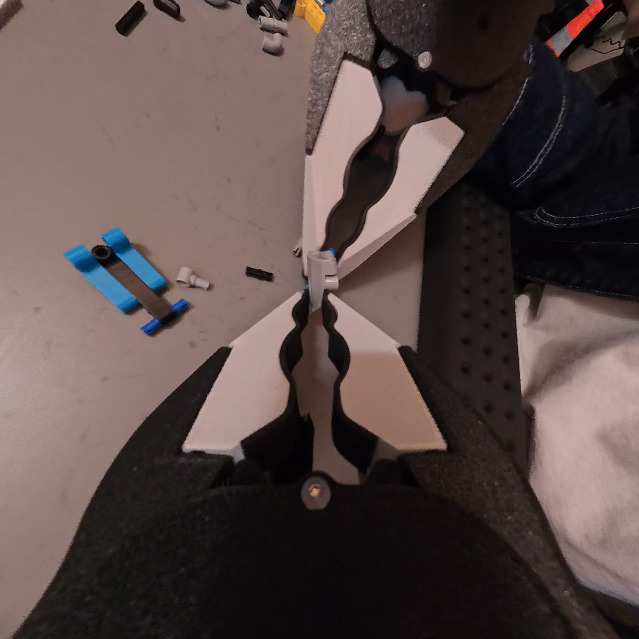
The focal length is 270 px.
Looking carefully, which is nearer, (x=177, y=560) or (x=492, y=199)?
(x=177, y=560)

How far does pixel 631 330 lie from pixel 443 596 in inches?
11.93

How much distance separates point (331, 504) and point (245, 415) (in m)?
0.03

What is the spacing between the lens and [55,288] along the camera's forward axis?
12.0 centimetres

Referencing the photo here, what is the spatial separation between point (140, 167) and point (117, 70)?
6.6 centimetres

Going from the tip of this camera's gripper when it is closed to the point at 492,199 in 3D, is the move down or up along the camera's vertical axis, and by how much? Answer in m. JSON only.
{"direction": "up", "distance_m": 0.107}

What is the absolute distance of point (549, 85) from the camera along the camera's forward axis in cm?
21.1

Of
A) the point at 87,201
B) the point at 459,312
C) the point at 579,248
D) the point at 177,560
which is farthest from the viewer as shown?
the point at 579,248

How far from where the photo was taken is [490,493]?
55mm

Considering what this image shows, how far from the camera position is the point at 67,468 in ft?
0.35

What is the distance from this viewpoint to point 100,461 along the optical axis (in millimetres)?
112

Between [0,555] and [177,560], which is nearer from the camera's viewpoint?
[177,560]

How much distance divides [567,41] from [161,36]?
1.87 m

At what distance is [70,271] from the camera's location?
124 millimetres

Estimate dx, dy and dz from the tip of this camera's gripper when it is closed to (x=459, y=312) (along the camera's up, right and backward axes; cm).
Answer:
(-0.9, 10.6, -5.1)

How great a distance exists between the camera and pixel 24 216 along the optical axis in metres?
0.12

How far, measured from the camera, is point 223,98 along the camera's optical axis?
0.611 feet

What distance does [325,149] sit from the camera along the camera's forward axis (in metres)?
0.13

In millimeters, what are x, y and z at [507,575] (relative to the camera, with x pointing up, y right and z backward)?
(-40, 29, -42)

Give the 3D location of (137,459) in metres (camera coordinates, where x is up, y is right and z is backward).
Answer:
(-0.032, -0.041, -0.061)

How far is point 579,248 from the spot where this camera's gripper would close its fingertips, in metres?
0.28

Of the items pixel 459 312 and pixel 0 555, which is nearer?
pixel 0 555

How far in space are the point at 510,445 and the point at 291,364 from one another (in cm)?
18.4

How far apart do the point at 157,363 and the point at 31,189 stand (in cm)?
10.0

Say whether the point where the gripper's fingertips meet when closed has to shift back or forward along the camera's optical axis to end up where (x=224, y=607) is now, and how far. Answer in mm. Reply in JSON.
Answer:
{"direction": "back", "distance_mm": 114}

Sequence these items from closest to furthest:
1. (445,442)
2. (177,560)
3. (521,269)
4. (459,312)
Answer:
1. (177,560)
2. (445,442)
3. (459,312)
4. (521,269)

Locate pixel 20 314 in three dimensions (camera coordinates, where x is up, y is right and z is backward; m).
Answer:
(0.002, -0.126, -0.113)
